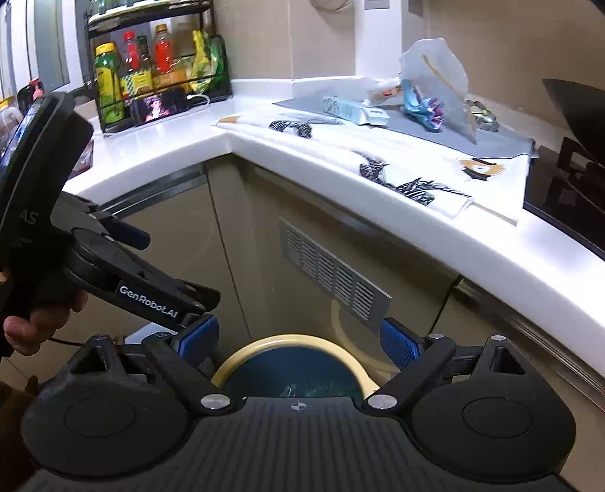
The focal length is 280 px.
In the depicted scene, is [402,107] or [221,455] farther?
[402,107]

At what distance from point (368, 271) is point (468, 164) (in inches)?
6.91

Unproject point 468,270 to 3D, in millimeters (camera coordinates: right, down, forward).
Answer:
(130, 13, 194)

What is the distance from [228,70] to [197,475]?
91.0cm

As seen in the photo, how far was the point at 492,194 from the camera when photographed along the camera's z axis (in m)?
0.21

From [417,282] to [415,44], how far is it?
0.37 meters

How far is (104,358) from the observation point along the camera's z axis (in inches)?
2.77

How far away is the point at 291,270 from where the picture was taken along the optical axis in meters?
0.51

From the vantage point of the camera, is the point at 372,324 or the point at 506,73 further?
the point at 506,73

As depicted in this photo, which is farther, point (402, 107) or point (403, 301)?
point (402, 107)

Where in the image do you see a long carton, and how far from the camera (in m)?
(355, 109), 0.394 m

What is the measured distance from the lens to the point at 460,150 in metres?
0.31

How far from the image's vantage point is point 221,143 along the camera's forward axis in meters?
0.43

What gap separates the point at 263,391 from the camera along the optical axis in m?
0.56

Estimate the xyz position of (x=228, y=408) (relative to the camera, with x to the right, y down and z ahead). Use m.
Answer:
(-0.016, 0.034, 0.054)

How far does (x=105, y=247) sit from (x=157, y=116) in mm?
692

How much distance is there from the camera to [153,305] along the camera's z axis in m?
0.14

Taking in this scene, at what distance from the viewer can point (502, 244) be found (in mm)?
165
